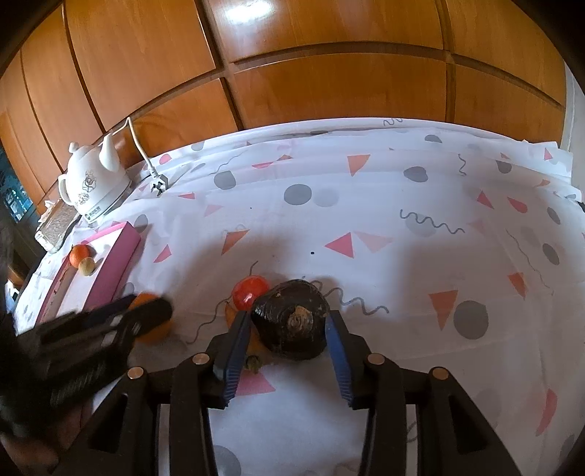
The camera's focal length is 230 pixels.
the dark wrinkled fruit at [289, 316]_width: 44 millimetres.
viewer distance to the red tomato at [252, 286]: 145 millimetres.
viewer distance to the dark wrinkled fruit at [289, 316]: 122 millimetres.
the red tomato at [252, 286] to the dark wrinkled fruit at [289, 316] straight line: 35 millimetres.
